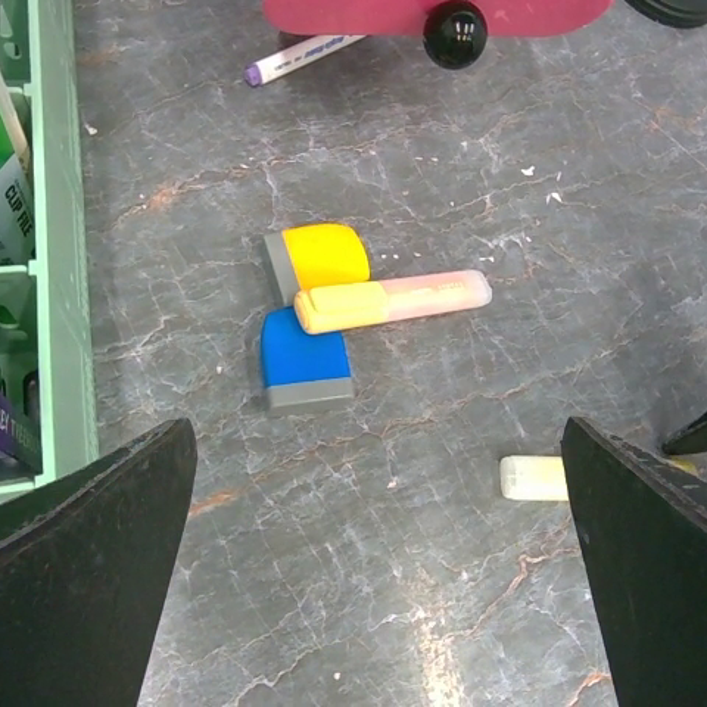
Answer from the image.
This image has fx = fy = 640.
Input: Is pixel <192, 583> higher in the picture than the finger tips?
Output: No.
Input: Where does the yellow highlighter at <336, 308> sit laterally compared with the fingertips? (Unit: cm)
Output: Approximately 2 cm to the left.
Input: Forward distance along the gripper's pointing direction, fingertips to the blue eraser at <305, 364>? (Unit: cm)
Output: Close to 12 cm.
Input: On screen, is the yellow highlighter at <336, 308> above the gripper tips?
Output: Yes.
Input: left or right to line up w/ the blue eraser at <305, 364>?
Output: Should be left.
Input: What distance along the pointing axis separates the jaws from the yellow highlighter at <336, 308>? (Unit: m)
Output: Approx. 0.14 m.
